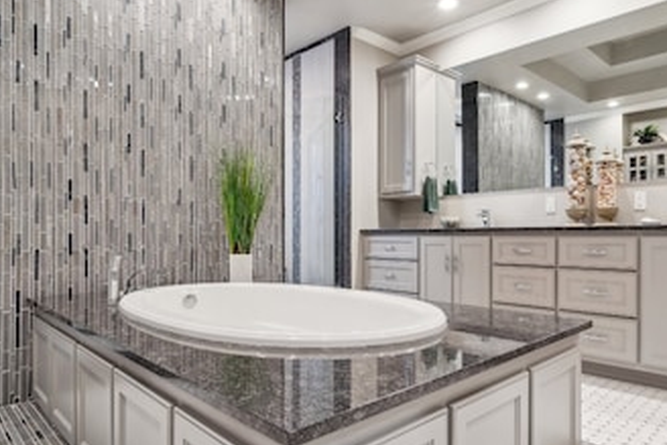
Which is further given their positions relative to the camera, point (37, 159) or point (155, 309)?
point (37, 159)

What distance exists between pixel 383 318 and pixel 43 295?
1.66 meters

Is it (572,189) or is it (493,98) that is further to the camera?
(493,98)

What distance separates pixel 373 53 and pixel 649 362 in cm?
300

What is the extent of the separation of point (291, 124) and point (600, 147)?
251 centimetres

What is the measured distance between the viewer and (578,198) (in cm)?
286

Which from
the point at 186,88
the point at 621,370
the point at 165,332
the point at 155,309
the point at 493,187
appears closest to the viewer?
the point at 165,332

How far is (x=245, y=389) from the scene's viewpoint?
0.91 meters

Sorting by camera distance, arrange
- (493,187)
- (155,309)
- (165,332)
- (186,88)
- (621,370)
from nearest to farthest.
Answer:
(165,332) → (155,309) → (621,370) → (186,88) → (493,187)

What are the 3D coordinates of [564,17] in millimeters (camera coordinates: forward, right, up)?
(2978, 1510, 1321)

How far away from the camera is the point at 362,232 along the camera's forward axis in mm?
3790

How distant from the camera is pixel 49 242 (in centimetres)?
242

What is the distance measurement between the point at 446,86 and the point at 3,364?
10.8ft

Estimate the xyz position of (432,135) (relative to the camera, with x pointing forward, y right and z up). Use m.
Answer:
(3.75, 0.82, 0.69)

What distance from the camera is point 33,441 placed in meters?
1.89

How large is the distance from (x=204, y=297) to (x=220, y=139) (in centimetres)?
109

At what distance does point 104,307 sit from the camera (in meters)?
2.00

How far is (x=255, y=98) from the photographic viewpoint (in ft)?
10.5

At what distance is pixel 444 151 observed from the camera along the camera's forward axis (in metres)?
3.77

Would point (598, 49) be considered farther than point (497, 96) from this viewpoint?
No

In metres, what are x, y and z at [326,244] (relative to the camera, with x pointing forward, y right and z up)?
(3.93, -0.02, -0.19)

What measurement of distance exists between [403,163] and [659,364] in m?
2.20

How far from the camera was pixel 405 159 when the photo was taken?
3.71 meters
